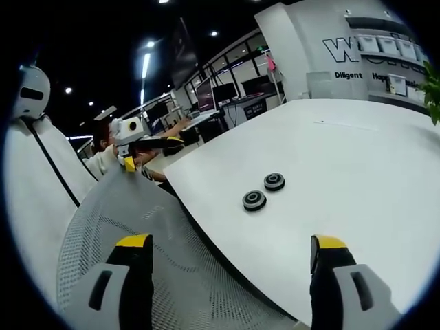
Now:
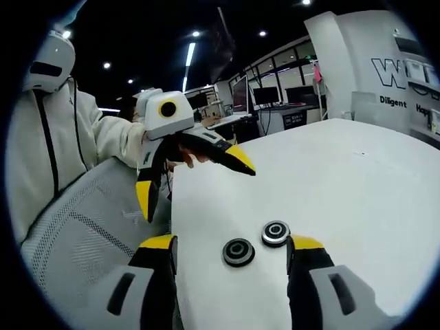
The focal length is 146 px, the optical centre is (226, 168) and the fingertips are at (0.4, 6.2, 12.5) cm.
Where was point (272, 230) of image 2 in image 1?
[271, 179]
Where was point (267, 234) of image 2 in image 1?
[267, 181]
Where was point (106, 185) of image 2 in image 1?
[119, 189]
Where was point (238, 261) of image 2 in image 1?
[255, 205]
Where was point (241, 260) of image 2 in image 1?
[258, 204]
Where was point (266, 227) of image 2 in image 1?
[266, 178]
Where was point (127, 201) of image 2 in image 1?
[139, 201]
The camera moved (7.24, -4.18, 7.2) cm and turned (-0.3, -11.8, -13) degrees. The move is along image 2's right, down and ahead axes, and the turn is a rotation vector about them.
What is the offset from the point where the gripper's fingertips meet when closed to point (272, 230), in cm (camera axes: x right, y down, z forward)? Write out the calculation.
In image 1: (271, 179)
Lens distortion: too large to triangulate
Depth ≈ 18.9 cm
Right of the camera ≈ 6.7 cm
Down from the camera ≈ 8.9 cm
From the fingertips = (right, down, depth) − fingertips = (6.7, 8.9, 18.9) − (0.4, 6.2, 12.5) = (6.3, 2.7, 6.4) cm
If I closed now, would that point be between the fingertips? no
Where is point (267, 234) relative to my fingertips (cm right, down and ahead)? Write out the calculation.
In image 1: (267, 181)
Lens distortion: too large to triangulate
Depth ≈ 18.8 cm
Right of the camera ≈ 5.9 cm
Down from the camera ≈ 9.4 cm
From the fingertips = (right, down, depth) − fingertips = (5.9, 9.4, 18.8) − (0.4, 6.2, 12.5) = (5.5, 3.2, 6.3) cm
If I closed now, would that point be between the fingertips? no
